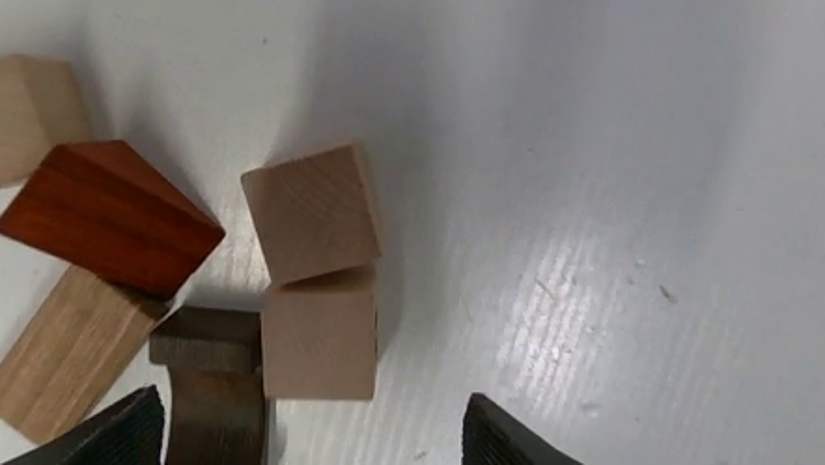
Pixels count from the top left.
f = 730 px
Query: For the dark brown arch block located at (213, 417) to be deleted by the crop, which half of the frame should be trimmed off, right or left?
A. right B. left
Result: B. left
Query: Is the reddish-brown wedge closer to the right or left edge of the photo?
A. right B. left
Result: B. left
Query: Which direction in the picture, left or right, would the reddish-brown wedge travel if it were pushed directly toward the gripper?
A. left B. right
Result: B. right
